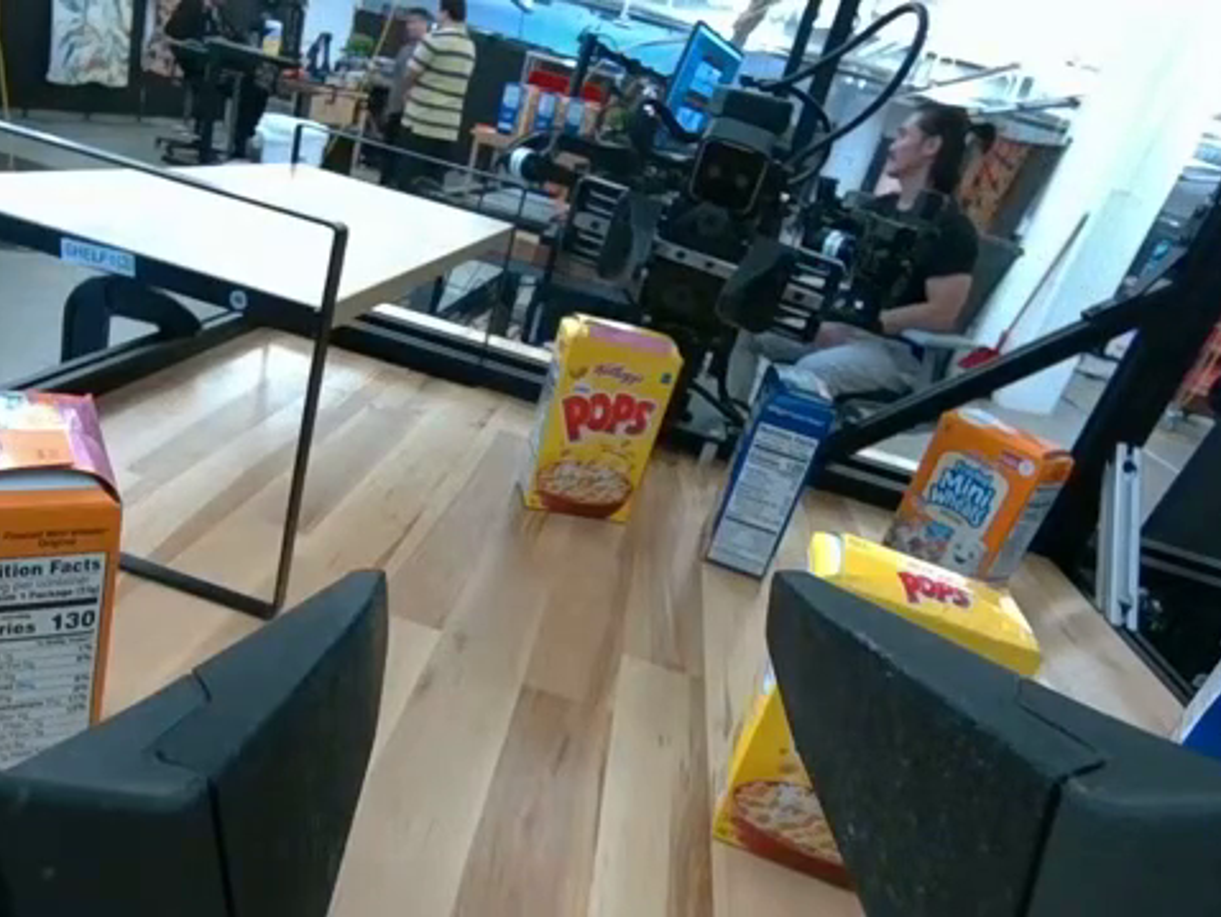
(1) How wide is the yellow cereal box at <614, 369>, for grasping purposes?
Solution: 8.0 cm
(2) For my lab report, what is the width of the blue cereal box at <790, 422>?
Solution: 4.5 cm
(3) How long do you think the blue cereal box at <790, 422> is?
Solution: 13.0 cm
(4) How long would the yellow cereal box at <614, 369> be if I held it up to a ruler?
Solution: 12.9 cm
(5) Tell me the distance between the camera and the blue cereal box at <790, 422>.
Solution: 49.7 cm
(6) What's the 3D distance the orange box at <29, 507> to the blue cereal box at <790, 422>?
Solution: 41.3 cm
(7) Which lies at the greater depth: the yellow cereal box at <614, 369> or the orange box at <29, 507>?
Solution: The yellow cereal box
